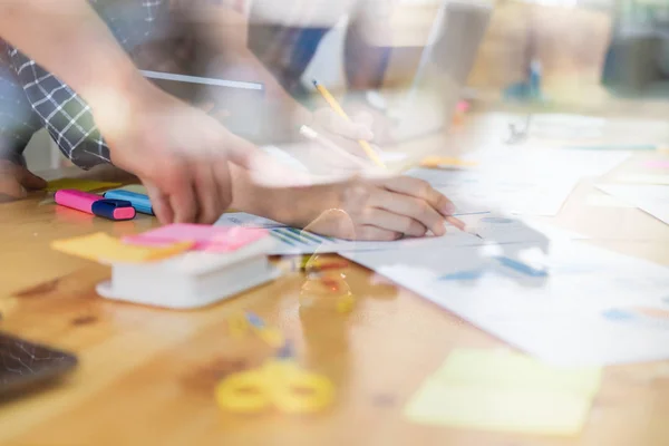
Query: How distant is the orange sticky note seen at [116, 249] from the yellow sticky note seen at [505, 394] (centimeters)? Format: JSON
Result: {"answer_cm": 24.1}
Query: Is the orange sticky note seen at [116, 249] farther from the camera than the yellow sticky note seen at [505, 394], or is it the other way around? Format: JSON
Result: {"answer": "orange sticky note"}
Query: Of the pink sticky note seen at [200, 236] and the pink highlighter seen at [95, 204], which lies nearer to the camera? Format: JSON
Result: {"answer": "pink sticky note"}
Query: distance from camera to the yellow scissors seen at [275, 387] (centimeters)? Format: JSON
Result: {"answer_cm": 51.9}
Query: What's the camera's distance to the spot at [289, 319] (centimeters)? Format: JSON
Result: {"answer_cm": 60.3}
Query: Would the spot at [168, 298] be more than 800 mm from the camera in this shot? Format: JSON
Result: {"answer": false}
